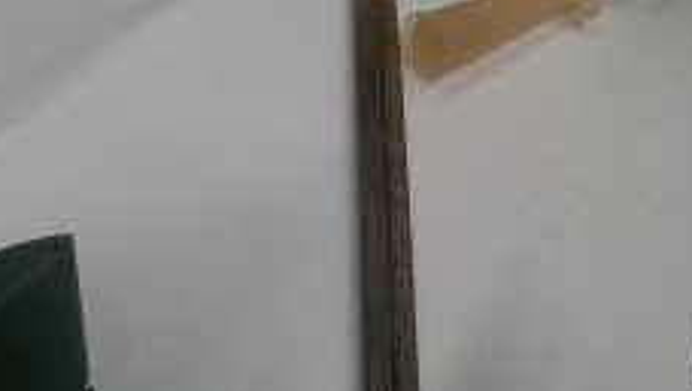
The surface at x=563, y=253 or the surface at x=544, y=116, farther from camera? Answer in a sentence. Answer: Between the surface at x=563, y=253 and the surface at x=544, y=116, the more distant from the lens is the surface at x=544, y=116.
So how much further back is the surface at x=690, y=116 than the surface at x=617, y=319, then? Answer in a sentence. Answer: The camera's distance to the surface at x=690, y=116 is greater than its distance to the surface at x=617, y=319 by 5.6 centimeters.
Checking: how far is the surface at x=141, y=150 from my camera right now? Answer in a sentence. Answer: In this image, the depth of the surface at x=141, y=150 is roughly 16.9 centimeters.
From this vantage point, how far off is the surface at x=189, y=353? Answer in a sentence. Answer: Looking through the camera, the surface at x=189, y=353 is about 13.6 centimeters away.
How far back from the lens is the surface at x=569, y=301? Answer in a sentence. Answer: In camera coordinates, the surface at x=569, y=301 has a depth of 16.0 centimeters.
